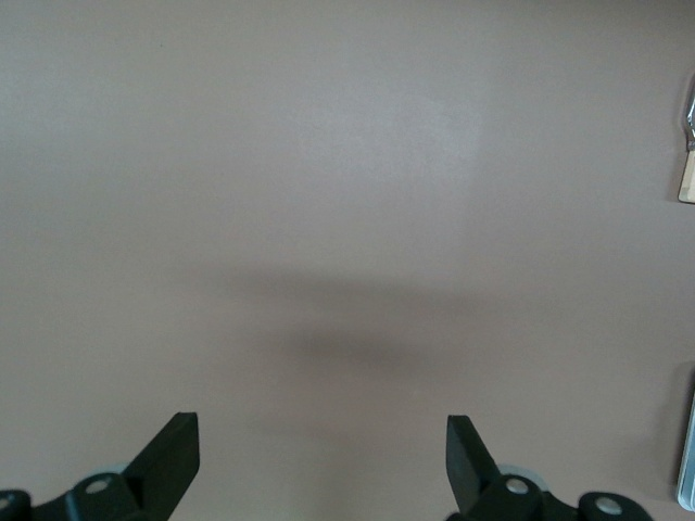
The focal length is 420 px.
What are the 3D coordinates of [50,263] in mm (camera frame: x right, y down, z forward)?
(-406, -3, 564)

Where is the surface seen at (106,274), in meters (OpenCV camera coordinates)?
(-0.328, 0.012, 0.563)

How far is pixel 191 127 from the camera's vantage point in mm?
525

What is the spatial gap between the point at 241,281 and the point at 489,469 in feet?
1.565

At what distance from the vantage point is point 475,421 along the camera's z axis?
1.870ft

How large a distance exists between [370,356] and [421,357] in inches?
2.66

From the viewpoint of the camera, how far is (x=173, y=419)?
152mm

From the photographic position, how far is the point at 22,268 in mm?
567

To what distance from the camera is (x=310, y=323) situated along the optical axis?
1.833 feet

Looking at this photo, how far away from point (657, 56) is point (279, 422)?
2.151ft

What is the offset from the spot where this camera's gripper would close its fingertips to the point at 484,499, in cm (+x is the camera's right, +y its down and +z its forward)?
(4.3, -0.5, -6.3)

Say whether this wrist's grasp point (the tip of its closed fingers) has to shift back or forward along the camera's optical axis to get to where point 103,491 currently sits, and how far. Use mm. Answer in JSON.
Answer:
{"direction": "back", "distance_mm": 62}

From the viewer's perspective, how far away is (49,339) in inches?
22.92

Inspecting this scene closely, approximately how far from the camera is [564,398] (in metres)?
0.559

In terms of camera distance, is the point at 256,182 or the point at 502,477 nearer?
the point at 502,477

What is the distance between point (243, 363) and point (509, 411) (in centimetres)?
36.6

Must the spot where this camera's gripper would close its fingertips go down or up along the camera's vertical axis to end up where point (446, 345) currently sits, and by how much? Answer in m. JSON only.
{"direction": "down", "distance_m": 0.044}

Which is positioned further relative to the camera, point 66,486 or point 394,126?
point 66,486

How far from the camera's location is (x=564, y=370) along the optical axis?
1.813 ft

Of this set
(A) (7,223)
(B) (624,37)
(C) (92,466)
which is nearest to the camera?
(B) (624,37)

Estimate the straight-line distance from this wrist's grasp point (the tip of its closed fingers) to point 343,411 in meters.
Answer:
0.435

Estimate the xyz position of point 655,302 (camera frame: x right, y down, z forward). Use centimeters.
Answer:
(38.9, 4.7, 53.2)

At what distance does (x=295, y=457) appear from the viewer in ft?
1.942

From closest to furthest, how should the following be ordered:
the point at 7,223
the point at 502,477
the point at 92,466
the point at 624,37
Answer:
1. the point at 502,477
2. the point at 624,37
3. the point at 7,223
4. the point at 92,466

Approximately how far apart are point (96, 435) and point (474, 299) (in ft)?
1.864

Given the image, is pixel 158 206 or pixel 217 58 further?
pixel 158 206

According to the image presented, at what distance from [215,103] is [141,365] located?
1.202ft
